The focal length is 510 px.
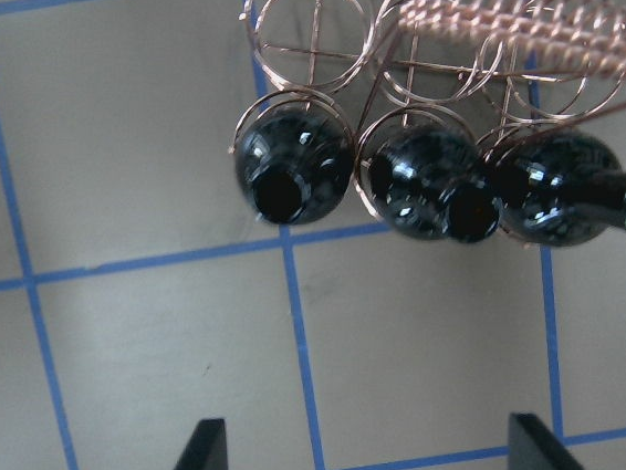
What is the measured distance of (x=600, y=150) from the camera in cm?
28.9

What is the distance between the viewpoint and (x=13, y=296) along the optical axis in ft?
1.615

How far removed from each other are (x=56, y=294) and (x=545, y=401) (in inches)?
18.94

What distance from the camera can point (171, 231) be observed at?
479 millimetres

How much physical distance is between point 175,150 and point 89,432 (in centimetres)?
29.1

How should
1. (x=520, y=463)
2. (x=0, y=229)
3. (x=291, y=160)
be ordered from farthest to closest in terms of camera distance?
1. (x=0, y=229)
2. (x=291, y=160)
3. (x=520, y=463)

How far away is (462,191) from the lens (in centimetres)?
22.1

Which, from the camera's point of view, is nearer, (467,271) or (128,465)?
(467,271)

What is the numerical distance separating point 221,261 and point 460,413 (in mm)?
274

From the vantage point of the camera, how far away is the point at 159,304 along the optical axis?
0.490 meters

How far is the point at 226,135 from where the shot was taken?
1.527ft

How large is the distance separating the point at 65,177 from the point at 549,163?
40.4 cm

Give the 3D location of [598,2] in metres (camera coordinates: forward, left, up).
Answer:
(0.440, -0.248, 0.201)

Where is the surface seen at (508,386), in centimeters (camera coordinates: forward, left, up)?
(49.3, -19.0, -14.7)

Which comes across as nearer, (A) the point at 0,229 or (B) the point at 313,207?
(B) the point at 313,207

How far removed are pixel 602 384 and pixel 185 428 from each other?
41.0 cm

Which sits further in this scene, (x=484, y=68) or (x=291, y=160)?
(x=484, y=68)

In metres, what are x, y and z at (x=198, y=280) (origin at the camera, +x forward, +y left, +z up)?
(0.485, 0.107, -0.043)

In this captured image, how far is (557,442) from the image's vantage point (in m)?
0.124

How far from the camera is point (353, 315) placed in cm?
48.7

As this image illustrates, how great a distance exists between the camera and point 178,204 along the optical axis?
47.5 cm

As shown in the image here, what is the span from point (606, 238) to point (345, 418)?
0.300 meters

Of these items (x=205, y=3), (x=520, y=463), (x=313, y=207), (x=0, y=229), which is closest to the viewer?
(x=520, y=463)
